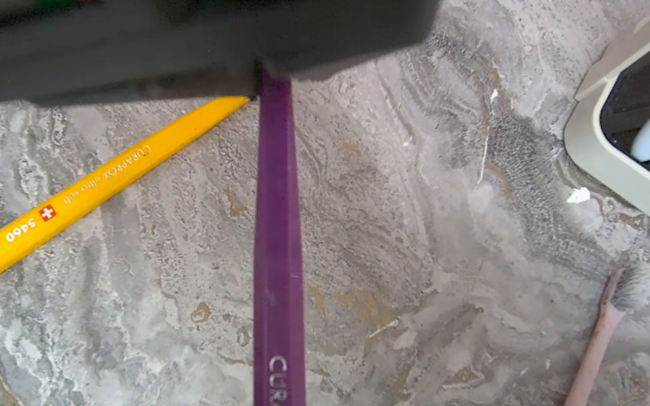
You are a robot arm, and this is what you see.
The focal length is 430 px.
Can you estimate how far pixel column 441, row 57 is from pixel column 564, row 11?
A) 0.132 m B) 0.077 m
B
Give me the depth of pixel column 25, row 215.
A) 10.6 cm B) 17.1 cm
B
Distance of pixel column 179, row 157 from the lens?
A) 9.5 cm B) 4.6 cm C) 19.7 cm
C
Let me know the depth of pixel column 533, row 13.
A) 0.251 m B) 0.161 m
A
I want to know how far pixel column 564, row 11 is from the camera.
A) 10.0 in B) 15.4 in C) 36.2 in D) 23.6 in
A
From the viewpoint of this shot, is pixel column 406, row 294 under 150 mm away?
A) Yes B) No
B
